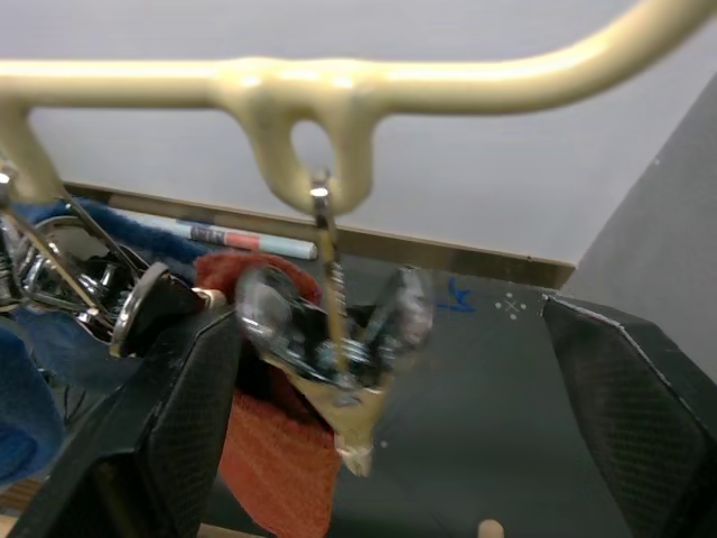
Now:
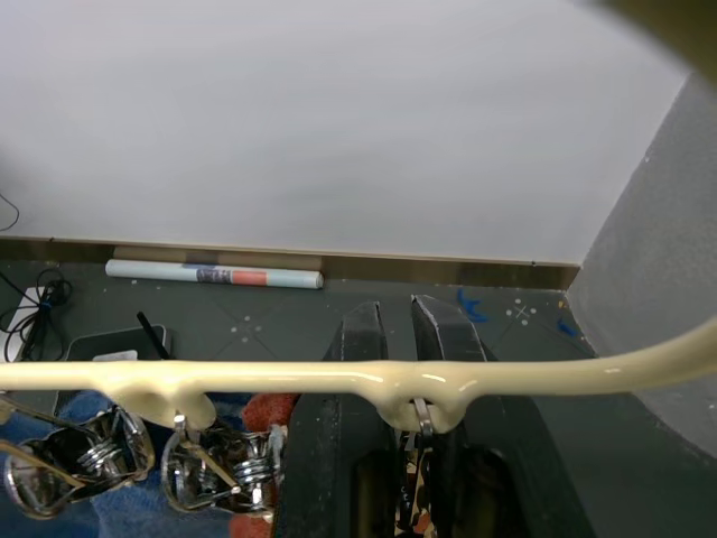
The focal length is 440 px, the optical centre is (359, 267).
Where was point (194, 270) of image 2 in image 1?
[188, 227]
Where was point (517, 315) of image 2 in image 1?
[506, 309]
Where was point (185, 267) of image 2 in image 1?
[180, 223]
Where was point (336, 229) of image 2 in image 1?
hidden
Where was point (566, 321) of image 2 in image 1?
hidden
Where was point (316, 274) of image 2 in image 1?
[310, 244]
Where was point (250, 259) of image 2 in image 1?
[246, 222]
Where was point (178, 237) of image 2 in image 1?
[176, 191]
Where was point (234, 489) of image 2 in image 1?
moved
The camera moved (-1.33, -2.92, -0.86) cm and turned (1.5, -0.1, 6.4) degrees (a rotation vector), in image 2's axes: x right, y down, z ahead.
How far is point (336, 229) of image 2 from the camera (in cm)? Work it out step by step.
In image 1: hidden, so can't triangulate
Depth by eye ≈ 96.6 cm
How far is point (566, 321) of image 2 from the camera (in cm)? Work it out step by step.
In image 1: hidden, so can't triangulate
Depth by eye ≈ 98.0 cm
